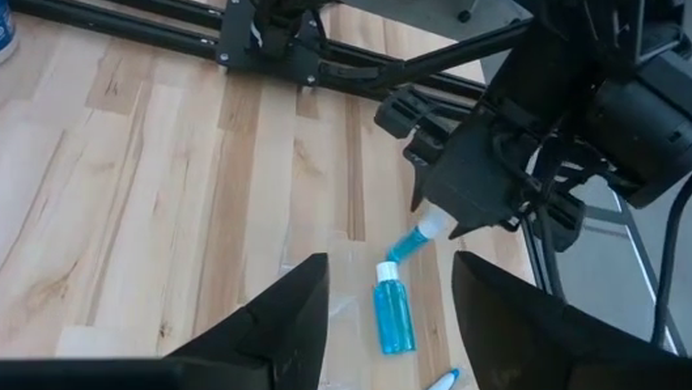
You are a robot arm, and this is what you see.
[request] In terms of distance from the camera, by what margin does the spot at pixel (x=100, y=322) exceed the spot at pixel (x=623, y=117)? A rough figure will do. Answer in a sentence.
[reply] The spot at pixel (x=100, y=322) is more remote from the camera than the spot at pixel (x=623, y=117) by 114 millimeters.
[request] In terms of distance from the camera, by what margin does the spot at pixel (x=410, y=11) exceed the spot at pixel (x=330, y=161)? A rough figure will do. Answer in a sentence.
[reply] The spot at pixel (x=410, y=11) is more remote from the camera than the spot at pixel (x=330, y=161) by 1663 millimeters.
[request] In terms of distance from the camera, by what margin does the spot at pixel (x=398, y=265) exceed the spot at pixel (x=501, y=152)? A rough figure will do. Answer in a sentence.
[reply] The spot at pixel (x=398, y=265) is more remote from the camera than the spot at pixel (x=501, y=152) by 176 millimeters.
